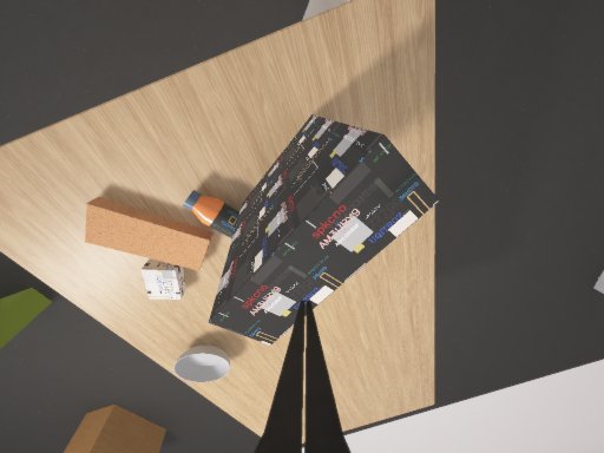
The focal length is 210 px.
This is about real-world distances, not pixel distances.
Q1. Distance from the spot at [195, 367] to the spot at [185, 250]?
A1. about 39 cm

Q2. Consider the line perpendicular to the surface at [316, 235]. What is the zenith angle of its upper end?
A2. about 0°

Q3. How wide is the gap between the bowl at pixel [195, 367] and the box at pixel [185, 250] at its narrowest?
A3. about 24 cm

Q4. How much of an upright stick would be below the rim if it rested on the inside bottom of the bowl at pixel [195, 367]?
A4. about 3 cm

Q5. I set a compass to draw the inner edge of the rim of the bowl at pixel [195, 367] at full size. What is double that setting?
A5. about 13 cm

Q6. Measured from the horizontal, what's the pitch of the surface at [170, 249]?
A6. about 0°

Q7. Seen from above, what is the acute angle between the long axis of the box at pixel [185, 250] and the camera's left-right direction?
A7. about 26°

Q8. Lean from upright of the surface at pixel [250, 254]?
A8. about 0°

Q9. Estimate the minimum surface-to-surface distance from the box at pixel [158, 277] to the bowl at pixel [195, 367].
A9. about 17 cm

